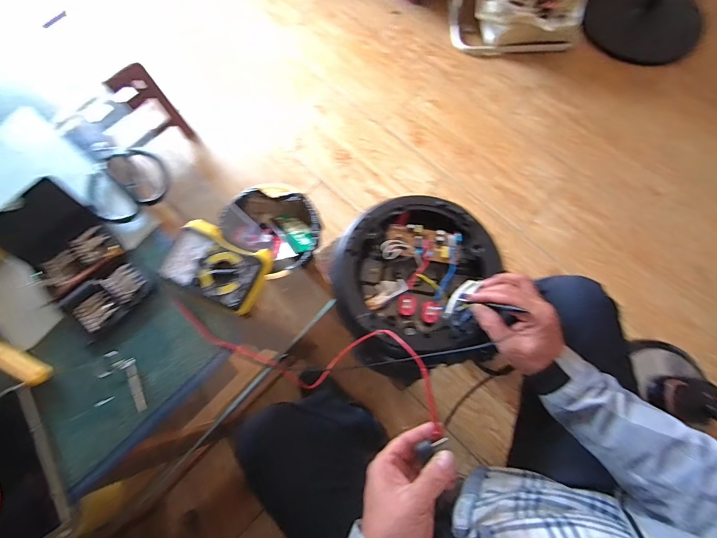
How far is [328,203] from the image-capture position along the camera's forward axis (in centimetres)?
118.6

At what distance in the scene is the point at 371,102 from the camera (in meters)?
1.308

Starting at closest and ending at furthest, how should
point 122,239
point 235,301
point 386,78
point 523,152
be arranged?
1. point 235,301
2. point 122,239
3. point 523,152
4. point 386,78

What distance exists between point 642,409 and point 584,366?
0.222ft

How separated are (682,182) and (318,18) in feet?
4.782

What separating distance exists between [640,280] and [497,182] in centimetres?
51.7

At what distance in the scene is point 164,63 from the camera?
119.9 cm

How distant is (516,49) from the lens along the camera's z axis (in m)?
1.351

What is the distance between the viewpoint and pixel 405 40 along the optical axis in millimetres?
1410

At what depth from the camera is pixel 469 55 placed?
1.371 m

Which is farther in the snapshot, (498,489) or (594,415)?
(498,489)

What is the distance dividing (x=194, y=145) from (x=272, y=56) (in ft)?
1.431

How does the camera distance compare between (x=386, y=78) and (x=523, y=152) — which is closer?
(x=523, y=152)

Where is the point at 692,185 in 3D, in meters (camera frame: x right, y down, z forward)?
(1.091, -0.274, 1.165)

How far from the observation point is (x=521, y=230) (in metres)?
1.159

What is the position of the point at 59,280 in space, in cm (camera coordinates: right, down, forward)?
(-36.6, 1.4, 43.5)

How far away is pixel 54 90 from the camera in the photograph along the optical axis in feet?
3.423

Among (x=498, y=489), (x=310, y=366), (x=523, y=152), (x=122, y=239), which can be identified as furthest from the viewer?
(x=523, y=152)

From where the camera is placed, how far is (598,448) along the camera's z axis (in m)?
0.415

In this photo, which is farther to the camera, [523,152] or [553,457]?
[523,152]

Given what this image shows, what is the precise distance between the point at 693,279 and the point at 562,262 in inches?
15.01

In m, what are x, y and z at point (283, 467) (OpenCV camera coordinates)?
(-0.116, 0.307, 0.550)

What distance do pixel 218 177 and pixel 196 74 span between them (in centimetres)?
35.2
